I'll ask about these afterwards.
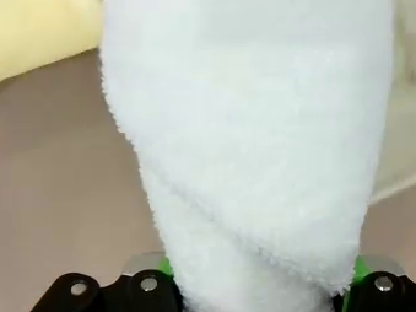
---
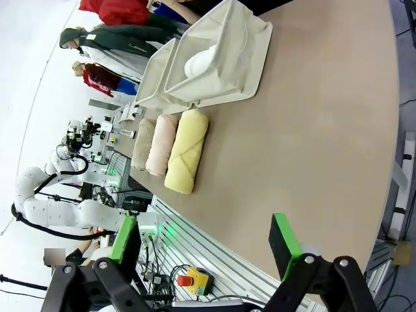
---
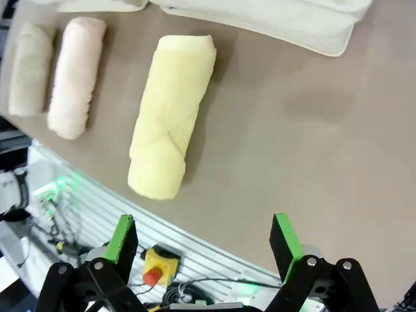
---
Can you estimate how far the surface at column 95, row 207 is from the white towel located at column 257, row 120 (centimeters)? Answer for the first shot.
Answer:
33.6 cm
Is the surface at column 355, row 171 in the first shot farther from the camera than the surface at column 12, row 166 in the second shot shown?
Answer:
no
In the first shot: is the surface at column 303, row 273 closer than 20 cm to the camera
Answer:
yes
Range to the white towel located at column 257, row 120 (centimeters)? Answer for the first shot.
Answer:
8.6 cm
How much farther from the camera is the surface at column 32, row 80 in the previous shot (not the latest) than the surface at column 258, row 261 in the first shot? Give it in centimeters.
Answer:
360.4 cm
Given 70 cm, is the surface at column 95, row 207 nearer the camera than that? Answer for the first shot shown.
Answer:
yes
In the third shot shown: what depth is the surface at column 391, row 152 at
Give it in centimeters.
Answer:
25.9 cm
